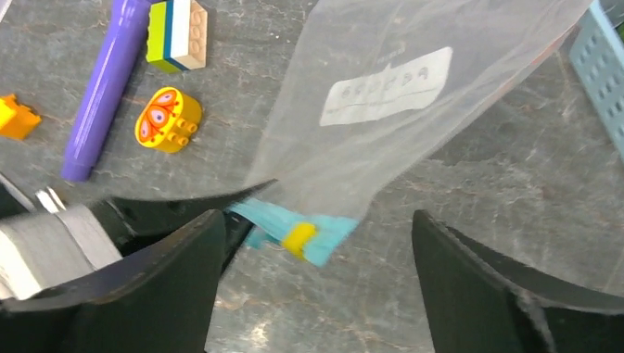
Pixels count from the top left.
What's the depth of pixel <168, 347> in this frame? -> The depth is 0.096 meters.
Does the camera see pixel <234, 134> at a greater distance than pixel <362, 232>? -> Yes
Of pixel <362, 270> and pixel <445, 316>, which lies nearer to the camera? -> Pixel <445, 316> is closer.
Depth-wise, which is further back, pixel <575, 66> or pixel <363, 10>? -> Pixel <363, 10>, by depth.
